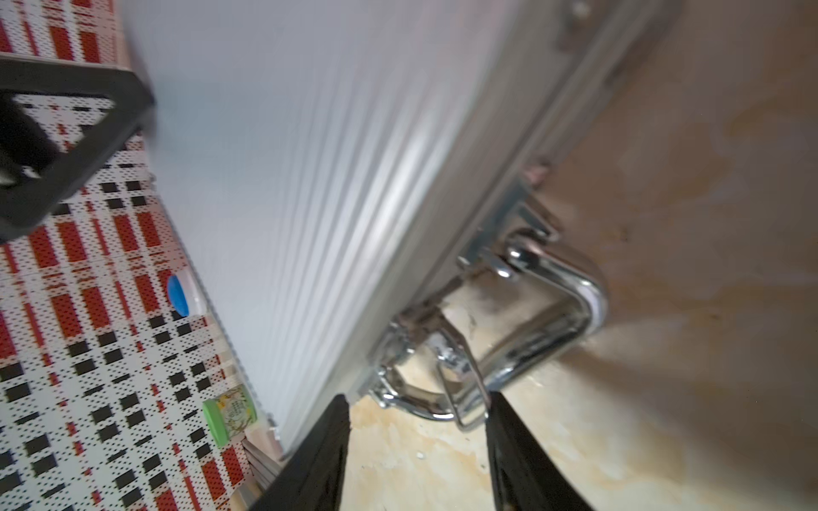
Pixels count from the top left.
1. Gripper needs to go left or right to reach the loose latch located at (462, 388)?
Right
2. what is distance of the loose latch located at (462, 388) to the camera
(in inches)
4.8 inches
